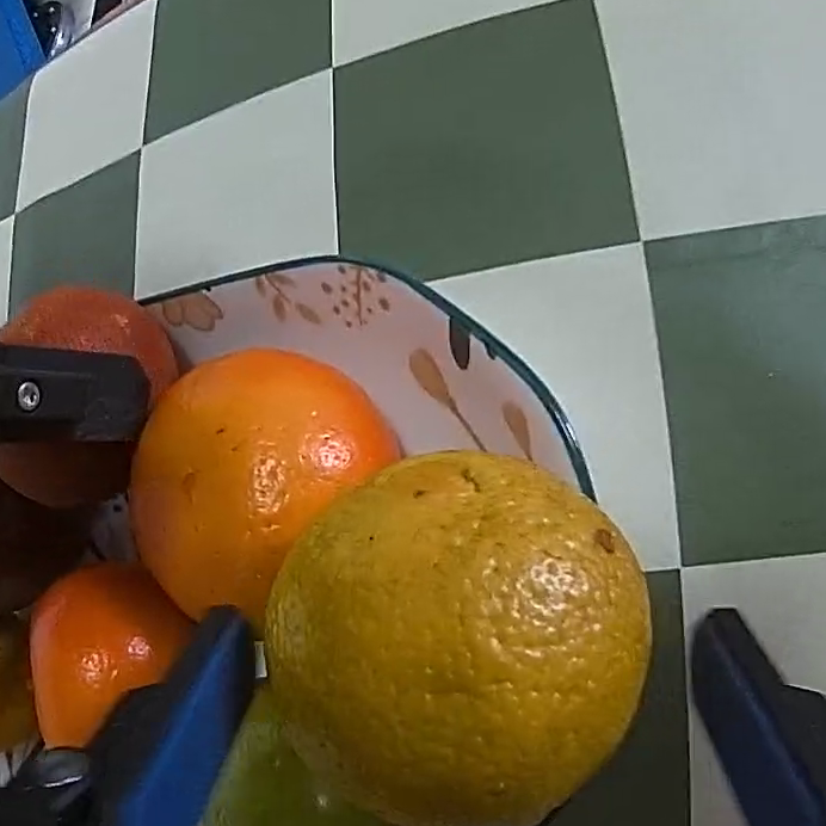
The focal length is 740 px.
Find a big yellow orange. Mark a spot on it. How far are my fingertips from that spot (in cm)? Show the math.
Where the fingertips would meet: pixel (474, 628), depth ≈ 12.9 cm
Big yellow orange: pixel (458, 618), depth ≈ 8.9 cm
Ahead = object depth - fingertip depth = 8.9 - 12.9 = -4.0 cm
Right of the fingertips ≈ -0.2 cm
Down from the fingertips ≈ -1.2 cm
Straight-line distance = √(ahead² + right² + down²) = √((-4.0)² + (-0.2)² + (-1.2)²) = 4.2 cm
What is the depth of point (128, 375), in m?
0.14
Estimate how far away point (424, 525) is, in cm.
9.7
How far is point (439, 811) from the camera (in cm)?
9.2
